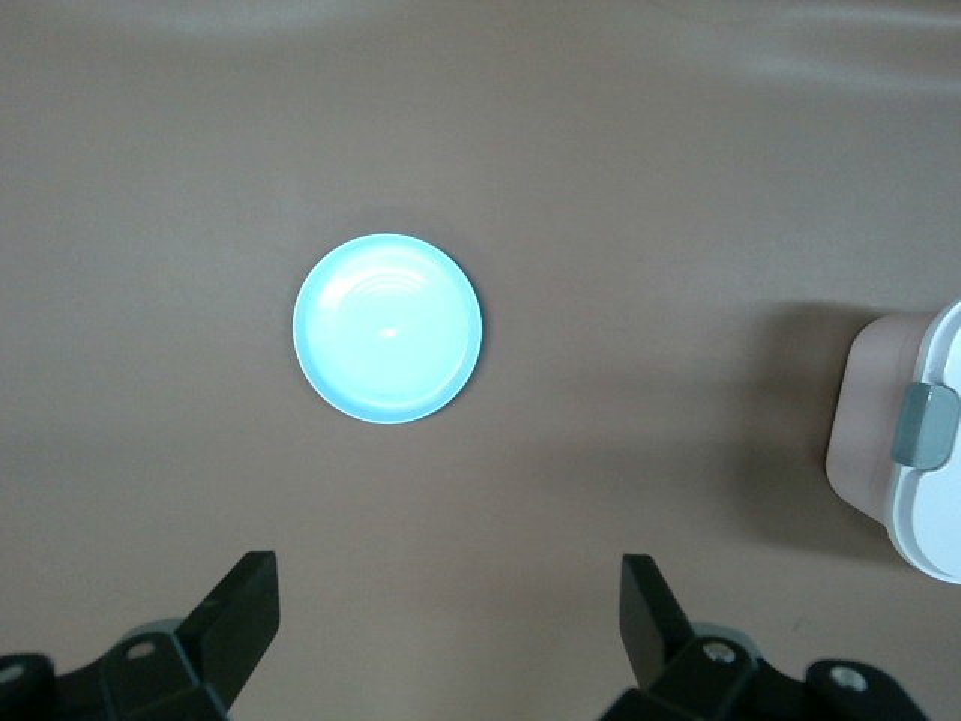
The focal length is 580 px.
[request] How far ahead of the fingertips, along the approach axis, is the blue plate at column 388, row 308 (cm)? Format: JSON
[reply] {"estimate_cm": 42.4}
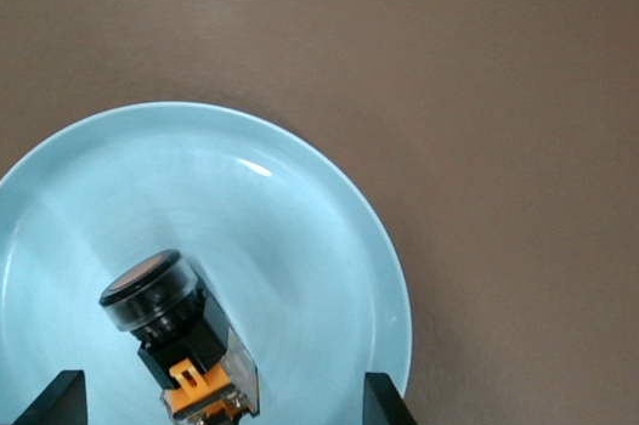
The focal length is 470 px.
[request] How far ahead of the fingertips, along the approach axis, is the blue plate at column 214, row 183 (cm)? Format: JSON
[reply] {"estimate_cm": 3.9}
